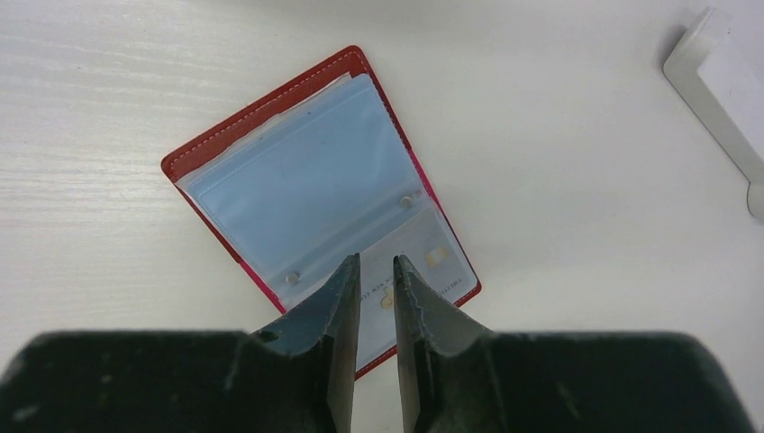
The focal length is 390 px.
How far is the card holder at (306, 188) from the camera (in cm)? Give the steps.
True size ≈ 10.1 cm
Edges: (250, 274), (420, 169)
Size in the image = √((420 - 250)² + (274 - 169)²) = 200 px
Distance = focal length · true size / size in the image = 390 · 10.1 / 200 = 19.7 cm
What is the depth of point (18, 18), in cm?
14.3
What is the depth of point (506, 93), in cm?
21.3
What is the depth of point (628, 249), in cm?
27.7
